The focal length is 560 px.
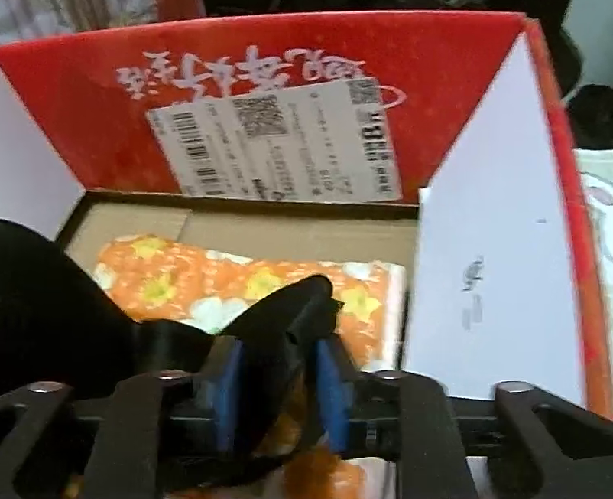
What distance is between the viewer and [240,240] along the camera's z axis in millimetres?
324

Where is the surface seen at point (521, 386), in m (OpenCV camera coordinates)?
(0.037, 0.024, 0.091)

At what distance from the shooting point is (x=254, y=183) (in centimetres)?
32.2

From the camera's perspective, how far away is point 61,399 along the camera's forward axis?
0.274ft

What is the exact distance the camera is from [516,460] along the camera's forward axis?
73 mm

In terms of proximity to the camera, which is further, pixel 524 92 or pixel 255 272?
pixel 255 272

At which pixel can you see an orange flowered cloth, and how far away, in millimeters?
(244, 283), 281 millimeters

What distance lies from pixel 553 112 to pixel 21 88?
0.29m

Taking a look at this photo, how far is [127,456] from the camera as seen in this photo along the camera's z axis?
70mm

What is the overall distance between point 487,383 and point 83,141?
27.5cm

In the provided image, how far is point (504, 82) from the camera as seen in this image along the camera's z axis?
0.23m

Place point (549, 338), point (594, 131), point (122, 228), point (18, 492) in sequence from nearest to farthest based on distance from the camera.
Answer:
point (18, 492), point (549, 338), point (122, 228), point (594, 131)

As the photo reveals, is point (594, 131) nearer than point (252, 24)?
No

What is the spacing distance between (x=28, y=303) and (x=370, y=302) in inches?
5.62

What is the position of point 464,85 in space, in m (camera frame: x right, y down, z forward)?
(0.075, -0.076, 0.253)

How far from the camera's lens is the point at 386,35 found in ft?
0.80

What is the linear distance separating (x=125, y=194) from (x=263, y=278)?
13.1cm

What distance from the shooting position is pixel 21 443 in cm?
6.9
